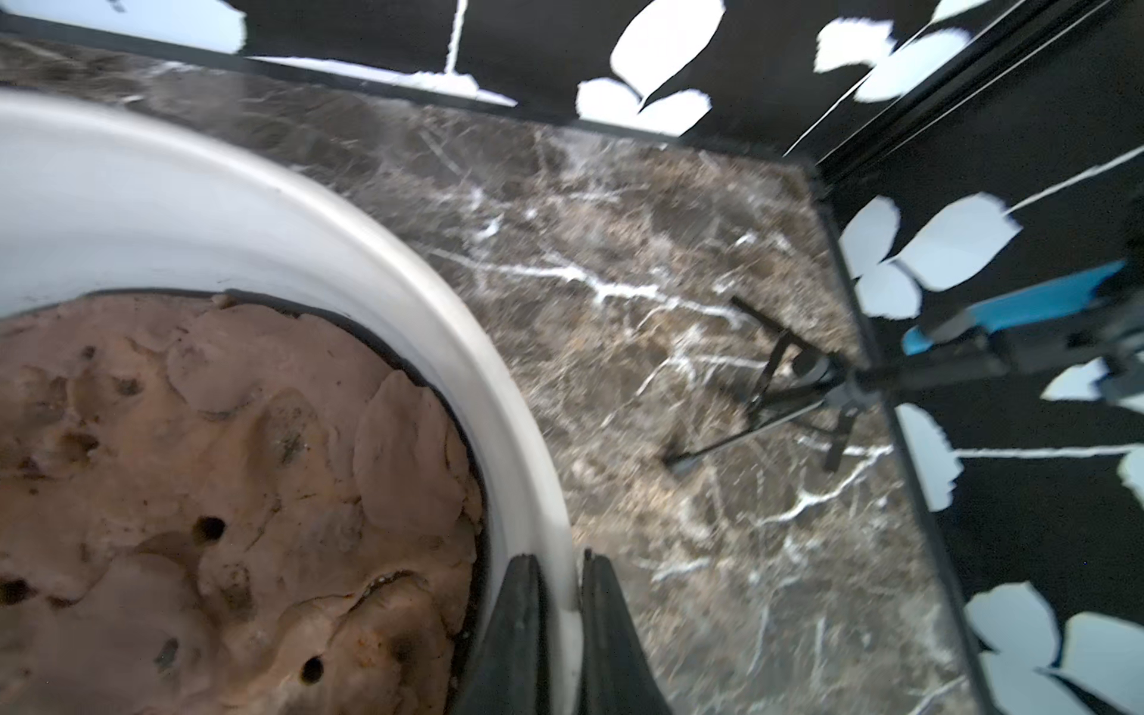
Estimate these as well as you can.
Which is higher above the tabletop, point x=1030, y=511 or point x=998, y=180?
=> point x=998, y=180
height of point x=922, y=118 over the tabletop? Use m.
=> 0.080
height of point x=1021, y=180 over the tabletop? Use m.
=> 0.119
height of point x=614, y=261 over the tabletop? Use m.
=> 0.000
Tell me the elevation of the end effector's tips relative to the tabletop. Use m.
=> 0.163
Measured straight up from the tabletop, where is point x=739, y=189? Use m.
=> 0.000
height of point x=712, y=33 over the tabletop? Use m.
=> 0.081
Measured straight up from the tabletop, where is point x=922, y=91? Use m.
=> 0.093
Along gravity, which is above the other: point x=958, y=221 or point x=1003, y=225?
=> point x=1003, y=225
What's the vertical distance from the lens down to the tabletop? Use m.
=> 0.263
